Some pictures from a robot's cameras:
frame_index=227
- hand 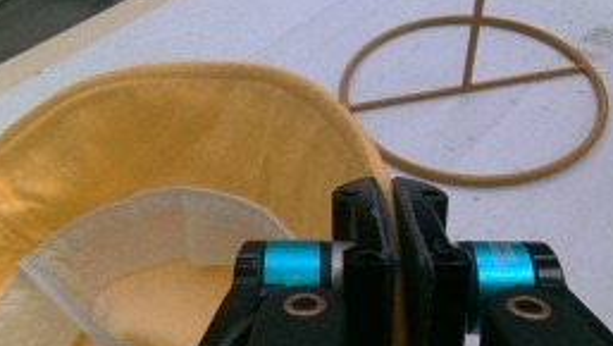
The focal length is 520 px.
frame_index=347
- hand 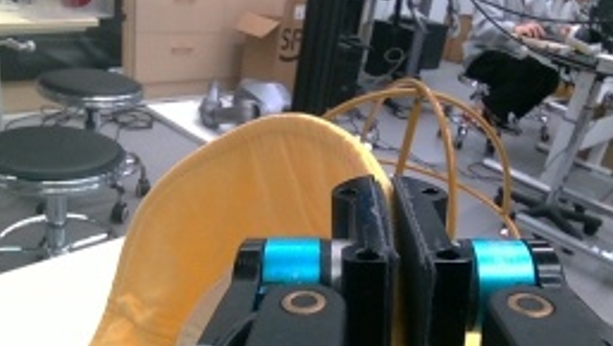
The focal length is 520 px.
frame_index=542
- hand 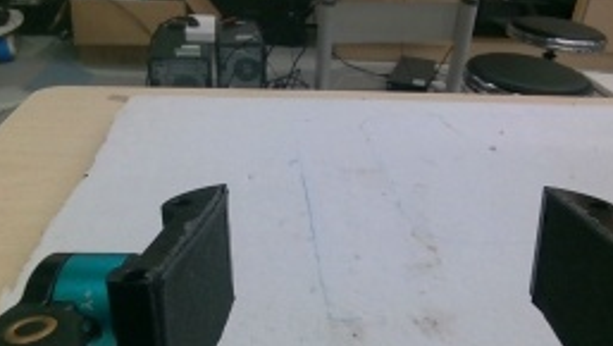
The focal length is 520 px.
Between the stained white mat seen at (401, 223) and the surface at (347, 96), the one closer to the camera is the stained white mat seen at (401, 223).
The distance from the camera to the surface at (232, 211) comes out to 29.5cm.
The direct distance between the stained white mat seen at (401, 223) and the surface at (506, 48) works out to 267.6cm.
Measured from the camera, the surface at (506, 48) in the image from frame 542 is 267.9cm away.
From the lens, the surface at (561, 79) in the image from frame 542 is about 128.2cm away.
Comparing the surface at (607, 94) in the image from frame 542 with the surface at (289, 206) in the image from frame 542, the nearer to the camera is the surface at (289, 206) in the image from frame 542.
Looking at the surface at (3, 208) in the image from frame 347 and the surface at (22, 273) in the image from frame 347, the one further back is the surface at (3, 208) in the image from frame 347.
